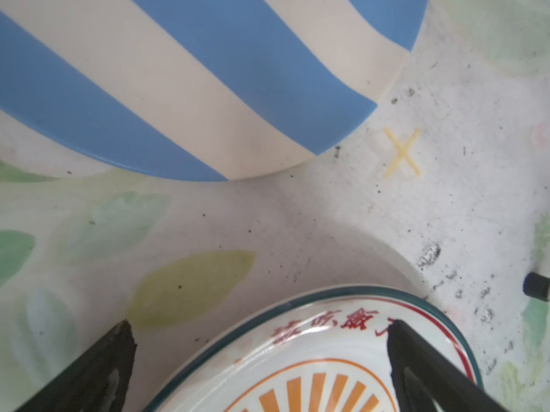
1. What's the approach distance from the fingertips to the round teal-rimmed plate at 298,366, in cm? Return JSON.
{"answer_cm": 0.9}
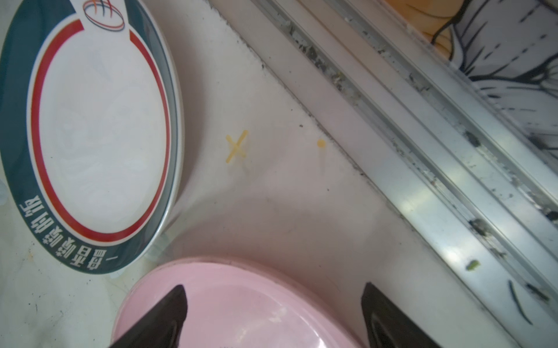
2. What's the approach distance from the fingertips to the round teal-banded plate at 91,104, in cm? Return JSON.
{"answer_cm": 11.0}
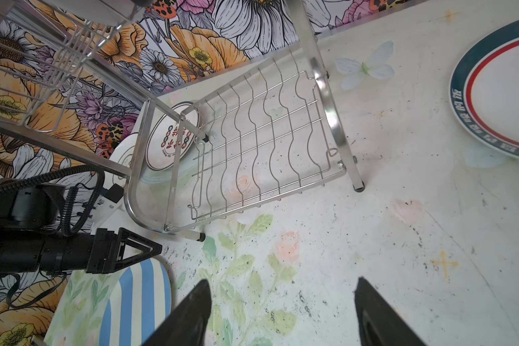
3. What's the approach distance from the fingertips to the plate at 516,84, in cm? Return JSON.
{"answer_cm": 22.5}
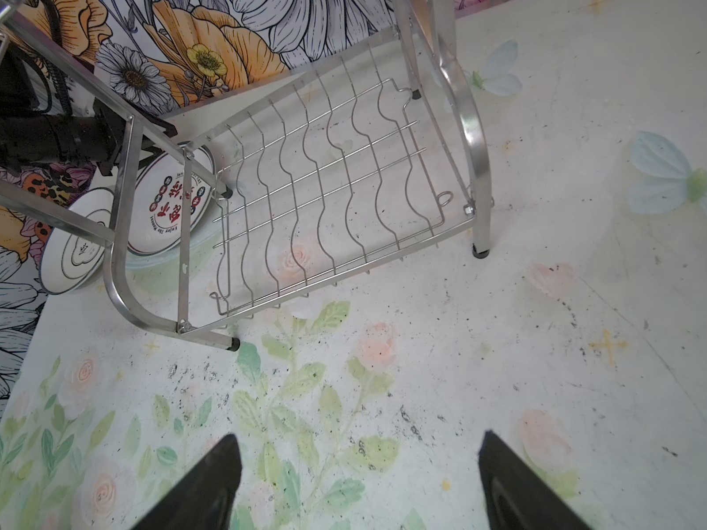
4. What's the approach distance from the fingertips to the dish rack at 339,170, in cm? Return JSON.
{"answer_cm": 34.7}
